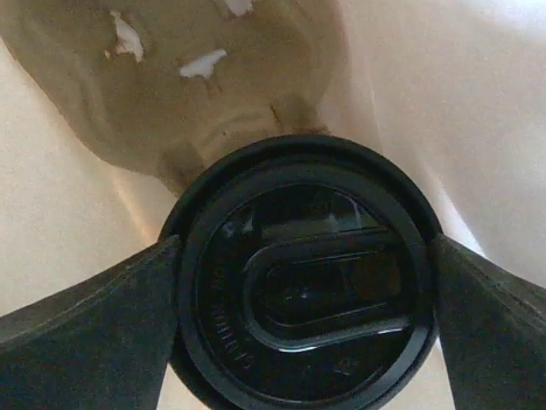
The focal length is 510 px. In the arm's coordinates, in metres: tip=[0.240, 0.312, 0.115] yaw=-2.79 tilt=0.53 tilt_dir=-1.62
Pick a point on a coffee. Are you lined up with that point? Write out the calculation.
Coffee: pixel (308, 235)
Where the gripper would land: (303, 245)
Offset right in the image ≈ 0.001 m
Offset up in the image ≈ 0.005 m
Image right, in the arm's axes = (cos(yaw), sin(yaw)) = (cos(-2.79), sin(-2.79)) = (-0.939, -0.344)
Image up, in the arm's axes = (-sin(yaw), cos(yaw)) = (0.344, -0.939)
Move = offset right × image right + offset up × image up = 0.001 × (-0.939, -0.344) + 0.005 × (0.344, -0.939) = (0.001, -0.005) m
New position = tip + move = (0.240, 0.312) + (0.001, -0.005) = (0.241, 0.307) m
Distance to move = √(0.001² + (-0.005)²) = 0.005 m
Lined up (within 0.02 m)? 0.005 < 0.02, so yes
